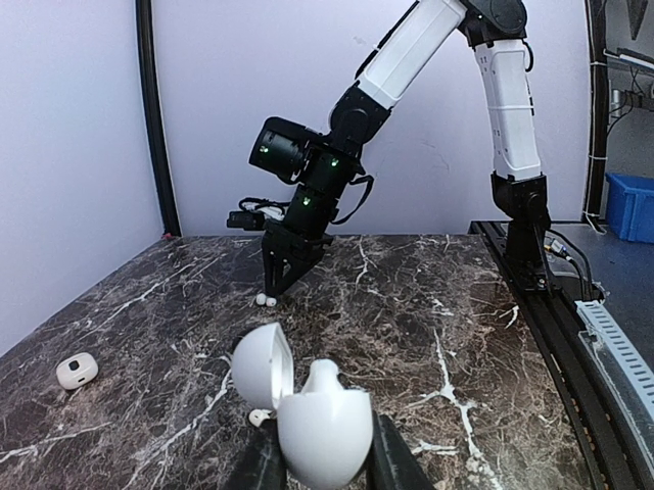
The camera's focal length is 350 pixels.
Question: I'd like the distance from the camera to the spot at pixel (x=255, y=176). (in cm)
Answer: 77.6

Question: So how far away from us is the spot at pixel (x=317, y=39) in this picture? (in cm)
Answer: 63.0

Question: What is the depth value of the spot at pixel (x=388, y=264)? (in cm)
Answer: 55.3

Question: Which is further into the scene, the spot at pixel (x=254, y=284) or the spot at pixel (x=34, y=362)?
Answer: spot at pixel (x=254, y=284)

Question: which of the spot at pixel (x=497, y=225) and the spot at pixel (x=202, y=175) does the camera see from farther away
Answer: spot at pixel (x=202, y=175)

